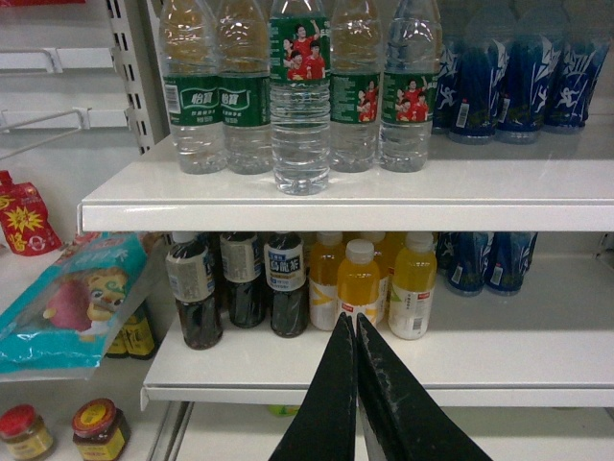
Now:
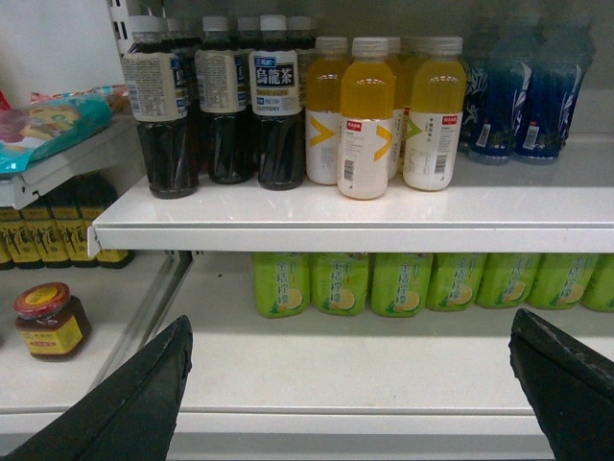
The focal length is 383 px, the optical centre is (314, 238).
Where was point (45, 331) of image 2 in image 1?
[97, 445]
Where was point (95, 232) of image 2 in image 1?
[146, 391]
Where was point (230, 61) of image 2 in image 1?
[249, 248]
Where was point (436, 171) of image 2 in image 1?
[414, 328]
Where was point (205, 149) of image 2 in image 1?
[227, 301]
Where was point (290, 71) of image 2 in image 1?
[296, 261]
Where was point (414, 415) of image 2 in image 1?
out of view
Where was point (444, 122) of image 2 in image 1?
[419, 297]
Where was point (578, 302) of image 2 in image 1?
hidden
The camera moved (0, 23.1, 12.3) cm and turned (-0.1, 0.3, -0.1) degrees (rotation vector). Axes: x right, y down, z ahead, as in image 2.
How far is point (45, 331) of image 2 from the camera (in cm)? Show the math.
In image 1: (97, 445)
Lens distortion: small
Corrected for the turn = (97, 445) rotated by (0.1, -0.3, 0.1) degrees = (94, 444)
Disparity in y = 444 - 331 = 113 px
Pixels from centre = 444 - 238 = 206 px
Depth = (focal length * move down - pixels from centre * move ahead) / disparity = (383 * 23.1 - 206 * 12.3) / 113 = (8847.3 - 2533.8) / 113 = 6313.5 / 113 = 55.9 cm
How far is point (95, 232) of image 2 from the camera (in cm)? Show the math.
In image 1: (146, 391)
Lens distortion: small
Corrected for the turn = (146, 391) rotated by (0.1, -0.3, 0.1) degrees = (143, 390)
Disparity in y = 390 - 232 = 158 px
Pixels from centre = 390 - 238 = 152 px
Depth = (focal length * move down - pixels from centre * move ahead) / disparity = (383 * 23.1 - 152 * 12.3) / 158 = (8847.3 - 1869.6) / 158 = 6977.7 / 158 = 44.2 cm
